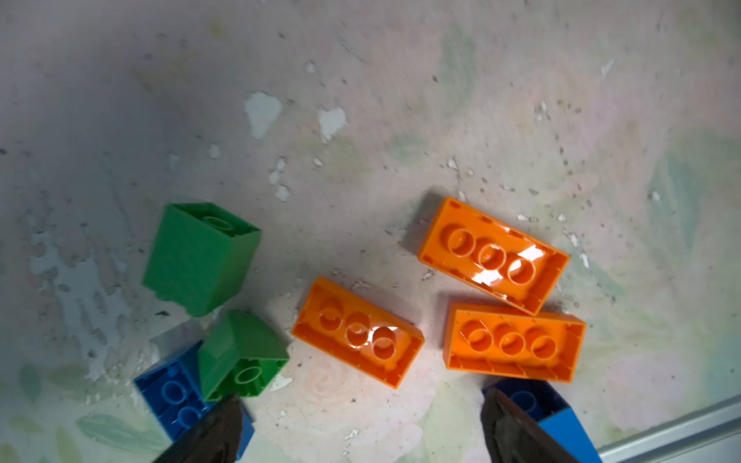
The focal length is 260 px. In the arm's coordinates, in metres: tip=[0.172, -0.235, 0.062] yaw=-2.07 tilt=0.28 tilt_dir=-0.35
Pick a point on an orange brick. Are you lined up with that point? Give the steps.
Orange brick: pixel (343, 325)
Going straight down, the gripper lands at: (362, 336)
Error right in the picture ≈ -0.011 m
Error up in the picture ≈ 0.003 m
Picture right, in the arm's axes = (cos(yaw), sin(yaw)) = (cos(-2.07), sin(-2.07)) = (-0.479, -0.878)
Picture up, in the arm's axes = (-sin(yaw), cos(yaw)) = (0.878, -0.479)
Move = error right × picture right + error up × picture up = -0.011 × (-0.479, -0.878) + 0.003 × (0.878, -0.479) = (0.008, 0.008) m
New position = tip + move = (0.172, -0.235) + (0.008, 0.008) = (0.180, -0.227) m
Length of the move = √(0.008² + 0.008²) = 0.011 m
Lined up (within 0.02 m)? 0.011 < 0.02, so yes
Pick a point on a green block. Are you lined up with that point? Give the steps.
Green block: pixel (207, 242)
Going straight down, the gripper lands at: (362, 336)
Error right in the picture ≈ -0.067 m
Error up in the picture ≈ 0.050 m
Picture right, in the arm's axes = (cos(yaw), sin(yaw)) = (cos(-2.07), sin(-2.07)) = (-0.479, -0.878)
Picture up, in the arm's axes = (-sin(yaw), cos(yaw)) = (0.878, -0.479)
Move = error right × picture right + error up × picture up = -0.067 × (-0.479, -0.878) + 0.050 × (0.878, -0.479) = (0.076, 0.035) m
New position = tip + move = (0.172, -0.235) + (0.076, 0.035) = (0.248, -0.200) m
Length of the move = √(0.076² + 0.035²) = 0.084 m
Lined up (within 0.02 m)? 0.084 ≥ 0.02, so no
